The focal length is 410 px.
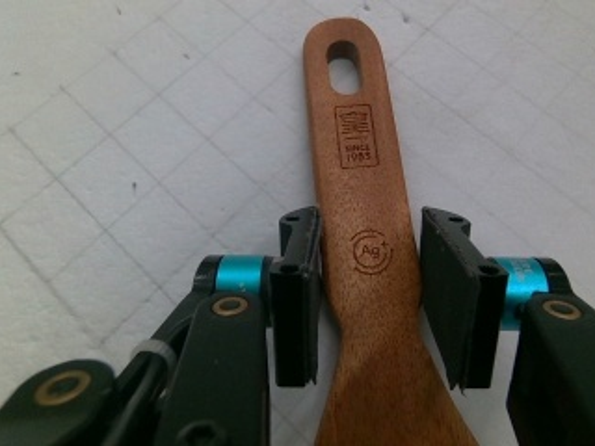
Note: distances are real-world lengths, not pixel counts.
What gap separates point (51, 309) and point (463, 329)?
0.106 meters

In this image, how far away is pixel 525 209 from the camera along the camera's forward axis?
0.370ft

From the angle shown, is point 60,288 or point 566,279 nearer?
point 566,279

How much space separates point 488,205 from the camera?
114mm

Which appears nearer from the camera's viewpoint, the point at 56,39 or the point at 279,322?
the point at 279,322

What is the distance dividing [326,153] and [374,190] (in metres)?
0.015

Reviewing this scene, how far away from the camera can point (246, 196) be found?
0.120m

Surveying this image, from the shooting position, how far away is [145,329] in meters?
0.111

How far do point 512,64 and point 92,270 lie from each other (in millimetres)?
145

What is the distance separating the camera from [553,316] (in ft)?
0.201

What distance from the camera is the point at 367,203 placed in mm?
93

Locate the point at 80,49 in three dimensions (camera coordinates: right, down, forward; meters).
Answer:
(-0.072, -0.058, 0.140)

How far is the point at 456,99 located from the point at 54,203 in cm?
12.6

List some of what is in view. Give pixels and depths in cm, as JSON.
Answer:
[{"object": "smooth wooden spatula", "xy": [367, 251], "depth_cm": 8.9}]

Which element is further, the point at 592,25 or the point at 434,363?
the point at 592,25

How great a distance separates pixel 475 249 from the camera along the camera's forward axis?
0.074 meters

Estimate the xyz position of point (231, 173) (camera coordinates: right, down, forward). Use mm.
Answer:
(-19, -15, 123)

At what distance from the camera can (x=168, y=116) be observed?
0.130 m
